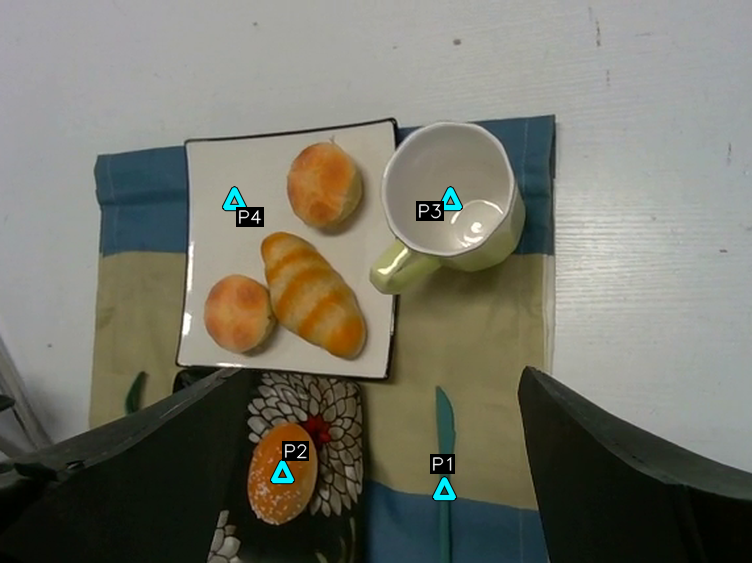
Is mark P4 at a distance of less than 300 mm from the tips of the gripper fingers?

No.

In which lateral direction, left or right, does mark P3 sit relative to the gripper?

Mark P3? right.

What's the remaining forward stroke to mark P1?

Something like 75 mm.

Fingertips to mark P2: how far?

It's 293 mm.

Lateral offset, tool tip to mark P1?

Close to 37 mm to the right.

